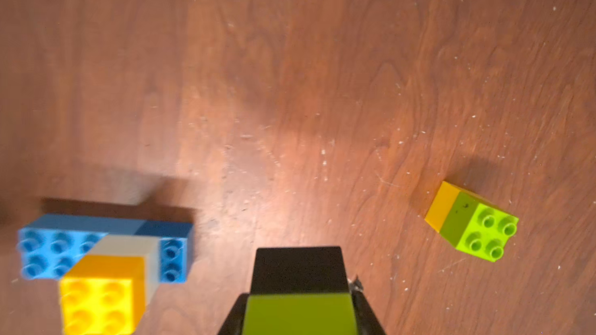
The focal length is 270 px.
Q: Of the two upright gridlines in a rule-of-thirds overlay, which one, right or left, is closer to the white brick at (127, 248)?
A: left
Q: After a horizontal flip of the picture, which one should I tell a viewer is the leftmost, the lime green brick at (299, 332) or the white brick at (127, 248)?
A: the lime green brick
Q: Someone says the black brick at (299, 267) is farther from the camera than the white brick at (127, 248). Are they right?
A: no
